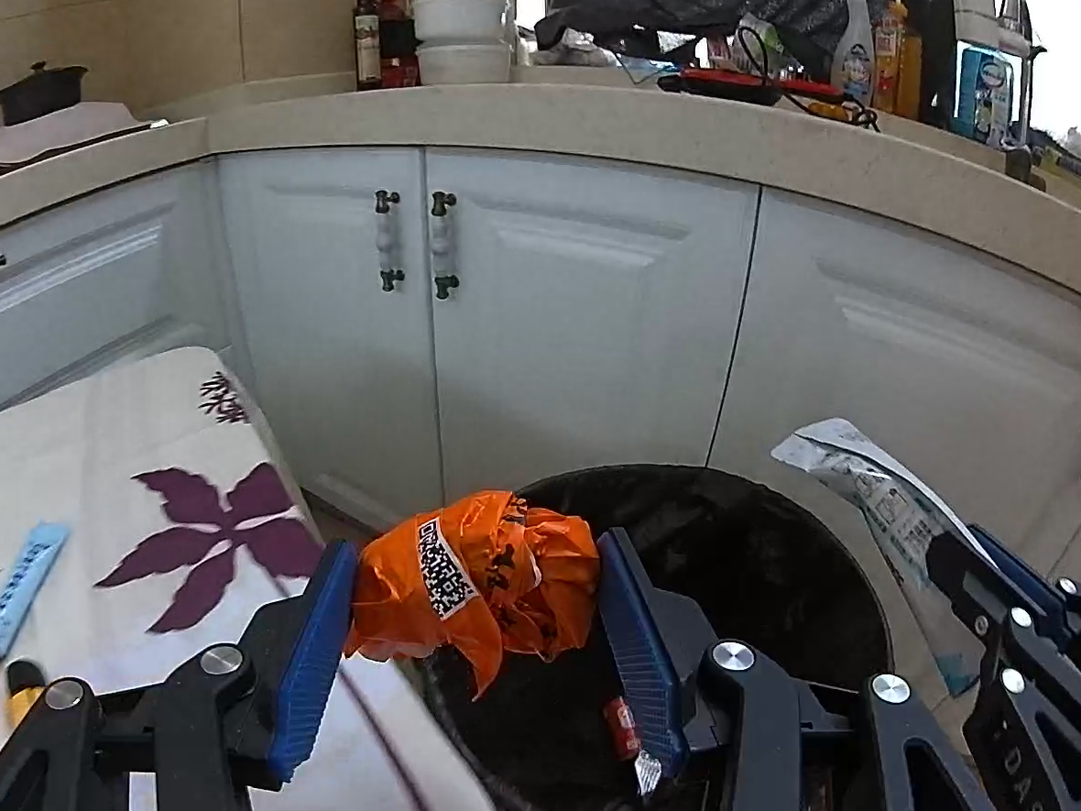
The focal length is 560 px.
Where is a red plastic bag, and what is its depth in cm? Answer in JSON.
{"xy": [490, 574], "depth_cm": 10.4}
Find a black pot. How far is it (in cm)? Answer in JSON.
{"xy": [47, 90], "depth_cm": 62.4}
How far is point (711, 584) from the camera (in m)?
0.388
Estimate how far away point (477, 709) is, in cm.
28.1
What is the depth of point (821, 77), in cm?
69.5
